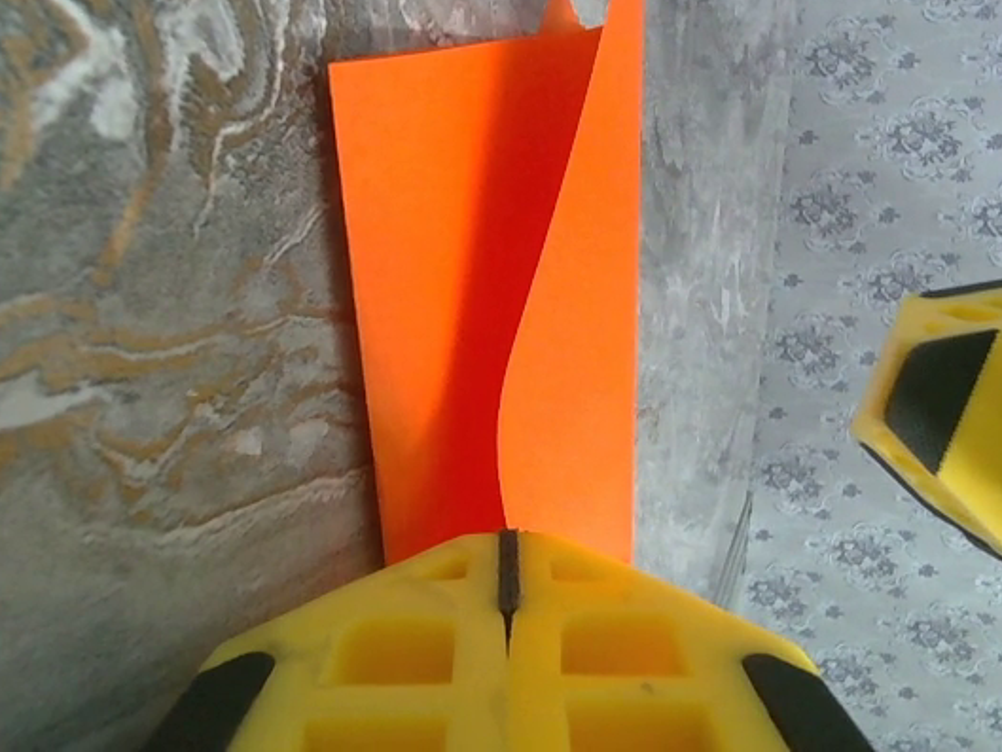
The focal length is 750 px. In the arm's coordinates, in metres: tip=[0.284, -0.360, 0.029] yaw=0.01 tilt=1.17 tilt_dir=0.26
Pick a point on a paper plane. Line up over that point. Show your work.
Paper plane: at (470, 279)
Where the gripper would land: (399, 551)
Error right in the image ≈ 0.004 m
Error up in the image ≈ 0.037 m
Image right, in the arm's axes = (cos(yaw), sin(yaw)) = (cos(0.01), sin(0.01)) = (1.000, 0.010)
Image up, in the arm's axes = (-sin(yaw), cos(yaw)) = (-0.010, 1.000)
Move = error right × image right + error up × image up = 0.004 × (1.000, 0.010) + 0.037 × (-0.010, 1.000) = (0.004, 0.037) m
Goal = tip + move = (0.284, -0.360) + (0.004, 0.037) = (0.288, -0.323) m
Length of the move = √(0.004² + 0.037²) = 0.037 m
Lined up already (within 0.02 m)? 0.037 ≥ 0.02, so no
